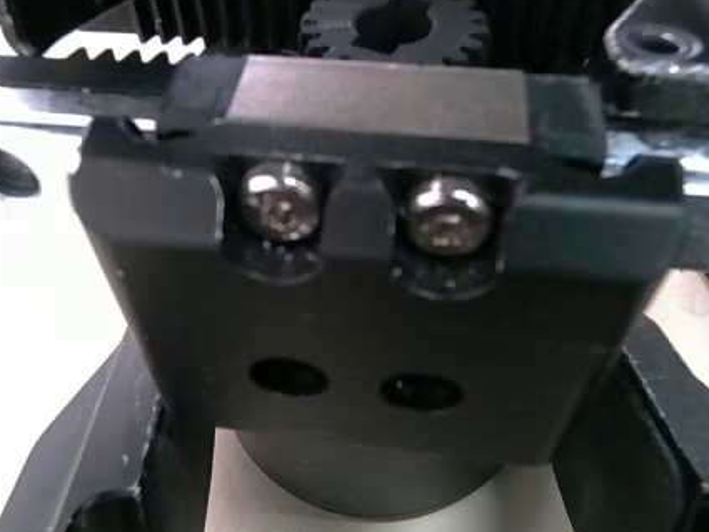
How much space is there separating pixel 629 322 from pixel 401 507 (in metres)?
0.047

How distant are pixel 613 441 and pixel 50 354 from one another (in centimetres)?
8.3

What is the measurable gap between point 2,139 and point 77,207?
0.048 ft

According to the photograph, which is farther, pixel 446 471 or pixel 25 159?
pixel 446 471

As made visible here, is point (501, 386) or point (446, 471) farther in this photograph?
point (446, 471)

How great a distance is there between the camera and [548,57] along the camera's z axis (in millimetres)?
66

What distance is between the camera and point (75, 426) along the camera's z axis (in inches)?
2.49

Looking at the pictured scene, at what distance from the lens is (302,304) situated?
48 mm

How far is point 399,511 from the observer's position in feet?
0.282

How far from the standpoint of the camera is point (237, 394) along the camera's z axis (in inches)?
2.14

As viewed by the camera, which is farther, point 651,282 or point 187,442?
point 187,442

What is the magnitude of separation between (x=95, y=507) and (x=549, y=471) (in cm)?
6.4

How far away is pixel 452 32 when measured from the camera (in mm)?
56

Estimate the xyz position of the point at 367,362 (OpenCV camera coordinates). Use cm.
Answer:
(0.1, 0.7, 5.1)

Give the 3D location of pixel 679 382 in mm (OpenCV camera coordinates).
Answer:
(32, 12, 67)

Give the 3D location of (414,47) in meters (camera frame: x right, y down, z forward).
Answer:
(0.005, -0.018, 0.054)

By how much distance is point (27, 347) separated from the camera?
0.341 ft

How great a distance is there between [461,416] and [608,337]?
0.013m

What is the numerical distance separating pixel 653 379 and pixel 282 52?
0.050 m

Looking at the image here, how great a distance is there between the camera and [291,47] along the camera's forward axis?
6.6cm

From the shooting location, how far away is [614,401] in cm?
6.8
